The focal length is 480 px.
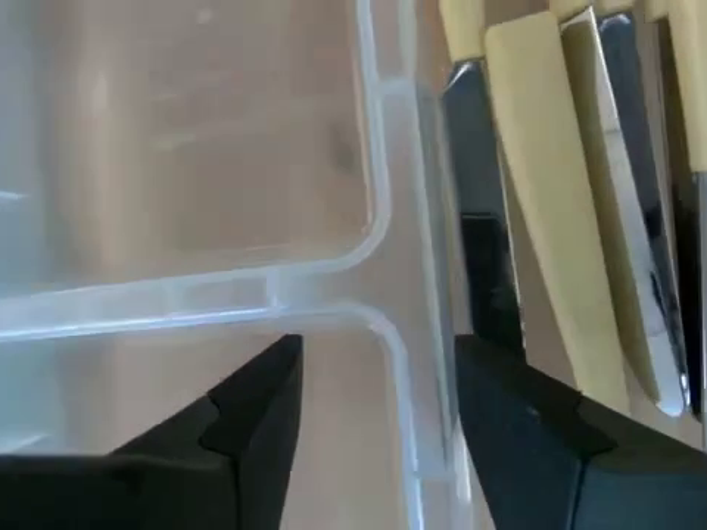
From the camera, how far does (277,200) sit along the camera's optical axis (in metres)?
0.172

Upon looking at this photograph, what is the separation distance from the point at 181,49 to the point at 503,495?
7.07 inches

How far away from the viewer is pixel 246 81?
0.174m

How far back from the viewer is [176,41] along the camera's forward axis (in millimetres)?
179

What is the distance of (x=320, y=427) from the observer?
0.167m

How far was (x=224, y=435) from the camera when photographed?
60mm

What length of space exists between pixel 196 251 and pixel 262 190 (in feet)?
0.111

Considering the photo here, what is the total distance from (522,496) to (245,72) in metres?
0.161

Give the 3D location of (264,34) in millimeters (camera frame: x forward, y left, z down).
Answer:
(173, 33, -84)

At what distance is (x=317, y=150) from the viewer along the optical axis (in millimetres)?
169

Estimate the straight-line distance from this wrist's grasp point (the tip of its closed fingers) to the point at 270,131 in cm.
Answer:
10.0

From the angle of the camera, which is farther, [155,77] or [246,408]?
[155,77]

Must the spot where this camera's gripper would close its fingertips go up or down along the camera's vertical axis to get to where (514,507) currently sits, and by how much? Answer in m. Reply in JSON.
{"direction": "down", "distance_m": 0.019}

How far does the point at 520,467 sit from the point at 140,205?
161mm

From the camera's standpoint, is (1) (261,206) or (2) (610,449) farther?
(1) (261,206)

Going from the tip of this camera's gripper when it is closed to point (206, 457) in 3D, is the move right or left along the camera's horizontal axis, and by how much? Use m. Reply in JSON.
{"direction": "left", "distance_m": 0.024}

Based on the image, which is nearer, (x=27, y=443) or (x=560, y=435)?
(x=560, y=435)

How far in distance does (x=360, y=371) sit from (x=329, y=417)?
0.020 meters

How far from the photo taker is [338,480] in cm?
16.6

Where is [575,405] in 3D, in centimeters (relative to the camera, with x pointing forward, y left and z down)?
(7.1, -3.3, 2.1)

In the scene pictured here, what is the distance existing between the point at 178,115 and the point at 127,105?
2.2cm

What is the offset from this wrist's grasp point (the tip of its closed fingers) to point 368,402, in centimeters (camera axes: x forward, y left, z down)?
(5.4, 0.2, 2.7)

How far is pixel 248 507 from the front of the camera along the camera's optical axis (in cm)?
5.9

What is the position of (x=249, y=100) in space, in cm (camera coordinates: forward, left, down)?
(17.4, 3.8, -6.0)

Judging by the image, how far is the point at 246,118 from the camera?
174 millimetres
